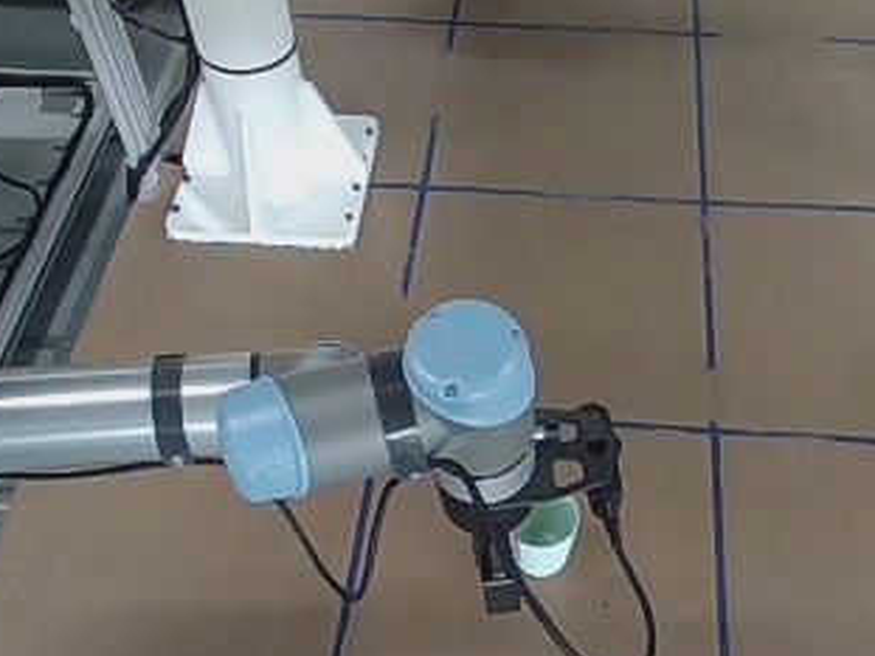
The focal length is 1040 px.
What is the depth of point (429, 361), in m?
0.61
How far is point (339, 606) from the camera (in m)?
1.10
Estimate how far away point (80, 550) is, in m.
1.15
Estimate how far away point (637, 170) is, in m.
1.51
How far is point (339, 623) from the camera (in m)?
1.09
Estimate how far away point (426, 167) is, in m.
1.51
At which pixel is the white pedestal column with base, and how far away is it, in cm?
(271, 161), 138.3 cm
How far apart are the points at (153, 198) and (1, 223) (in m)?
1.25
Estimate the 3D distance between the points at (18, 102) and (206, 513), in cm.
212.6
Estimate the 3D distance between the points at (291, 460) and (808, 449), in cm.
77.4
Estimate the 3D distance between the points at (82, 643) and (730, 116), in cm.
115.5
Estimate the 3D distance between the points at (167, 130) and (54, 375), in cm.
80.1
